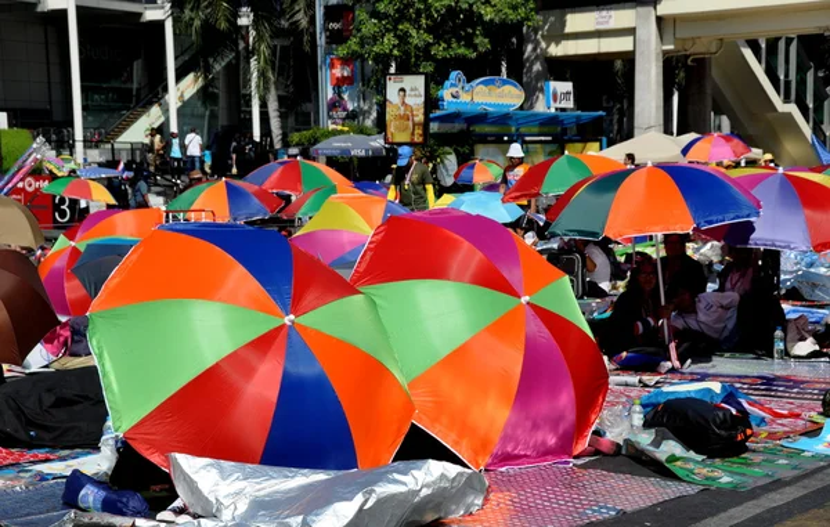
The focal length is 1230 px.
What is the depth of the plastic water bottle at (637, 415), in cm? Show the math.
Edges: (635, 398), (637, 431)
Physical size ≈ 24.4 cm
Size in the image = √((637 − 635)² + (431 − 398)²) = 33 px
Distance = focal length × physical size / size in the image = 1230 × 24.4 / 33 = 909.5 cm
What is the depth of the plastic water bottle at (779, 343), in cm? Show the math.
Edges: (777, 328), (780, 359)
Physical size ≈ 31.6 cm
Size in the image = √((780 − 777)² + (359 − 328)²) = 31 px
Distance = focal length × physical size / size in the image = 1230 × 31.6 / 31 = 1253.8 cm
